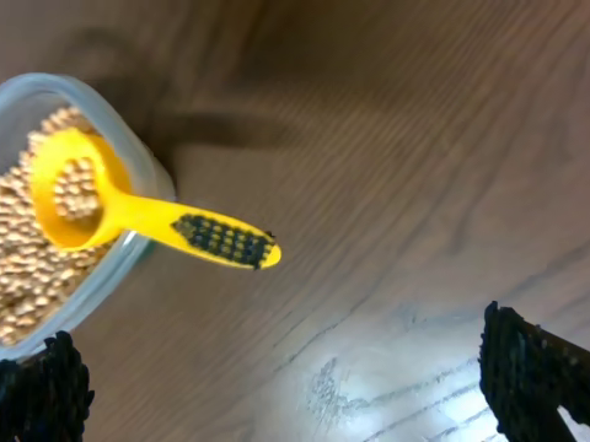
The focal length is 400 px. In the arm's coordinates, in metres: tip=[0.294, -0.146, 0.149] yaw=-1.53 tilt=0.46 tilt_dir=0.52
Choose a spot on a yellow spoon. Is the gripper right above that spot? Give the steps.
Yellow spoon: pixel (210, 235)
Going straight down, the gripper lands at: (325, 268)
Offset right in the image ≈ -0.045 m
Offset up in the image ≈ 0.025 m
Image right, in the arm's axes = (cos(yaw), sin(yaw)) = (cos(-1.53), sin(-1.53)) = (0.041, -0.999)
Image up, in the arm's axes = (-sin(yaw), cos(yaw)) = (0.999, 0.041)
Move = offset right · image right + offset up · image up = -0.045 · (0.041, -0.999) + 0.025 · (0.999, 0.041) = (0.023, 0.046) m
New position = tip + move = (0.294, -0.146) + (0.023, 0.046) = (0.317, -0.100) m
Distance to move = √(0.023² + 0.046²) = 0.051 m
Lined up (within 0.02 m)? 0.051 ≥ 0.02, so no
